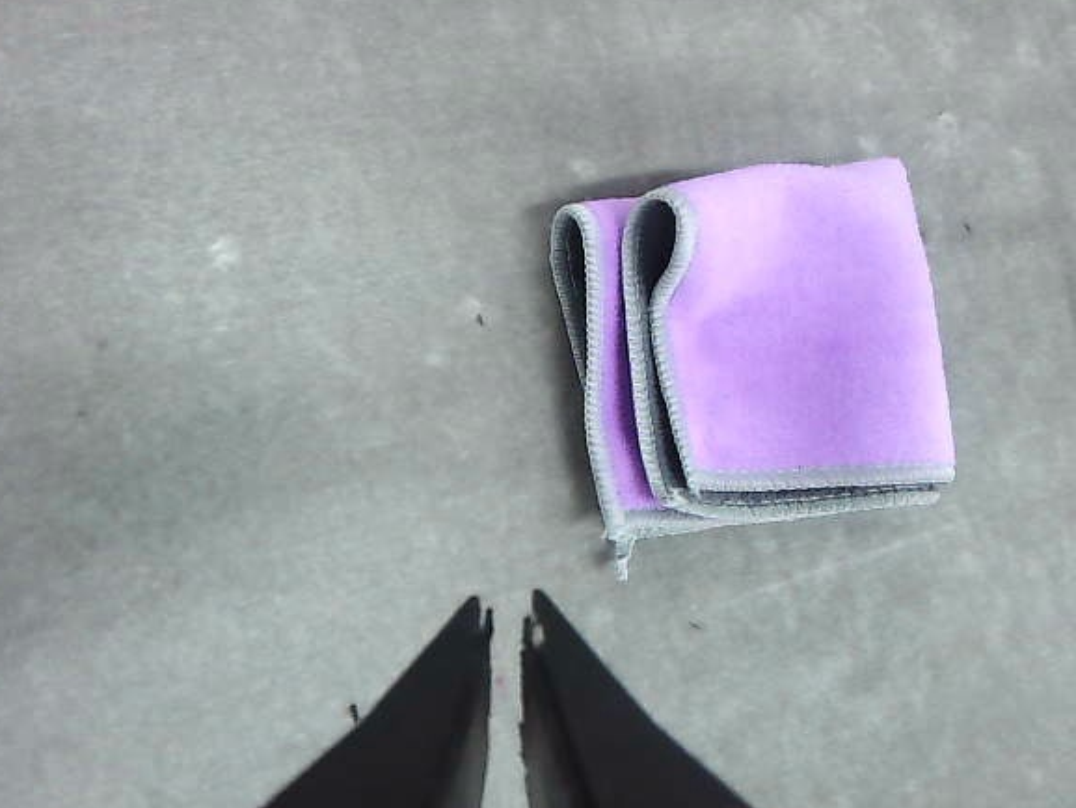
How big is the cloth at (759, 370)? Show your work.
Real size ≈ 11.8 cm
Edge pixels: (720, 174), (790, 520)
Size in pixels = √((790 - 720)² + (520 - 174)²) = 353 px
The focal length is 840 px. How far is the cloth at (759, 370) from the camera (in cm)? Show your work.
Depth = focal length × real size / size in pixels = 840 × 11.8 / 353 = 28.1 cm
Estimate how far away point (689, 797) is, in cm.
7.6
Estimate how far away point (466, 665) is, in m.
0.10
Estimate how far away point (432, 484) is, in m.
0.26
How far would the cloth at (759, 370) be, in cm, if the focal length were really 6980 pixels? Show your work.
Depth = focal length × real size / size in pixels = 6980 × 11.8 / 353 = 233.3 cm
